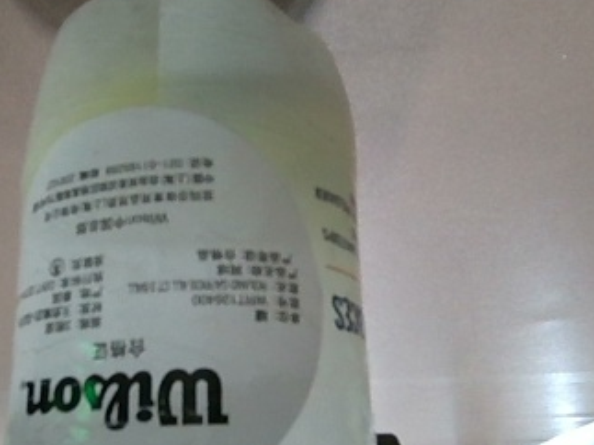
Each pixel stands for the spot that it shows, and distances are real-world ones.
Give me the direct distance from the spot at pixel <315, 223> to the spot at pixel <416, 239>. Reply in plain English. -> The vector from the spot at pixel <315, 223> to the spot at pixel <416, 239> has a length of 18.7 cm.
Checking: how far is the spot at pixel <188, 120> from my camera right now? Reply in plain English. -> From the viewpoint of this photo, the spot at pixel <188, 120> is 12.7 cm away.
What's the distance from my viewpoint to the spot at pixel <199, 359>? Reply in plain English. -> The distance from the camera to the spot at pixel <199, 359> is 11.5 cm.
Order the spot at pixel <118, 159> and the spot at pixel <416, 239> by distance to the camera: which is closest? Reply in plain English. -> From the camera's viewpoint, the closer of the spot at pixel <118, 159> and the spot at pixel <416, 239> is the spot at pixel <118, 159>.
Distance of the spot at pixel <306, 113> from the lens? Reply in plain English. -> The range from the camera to the spot at pixel <306, 113> is 13.7 cm.
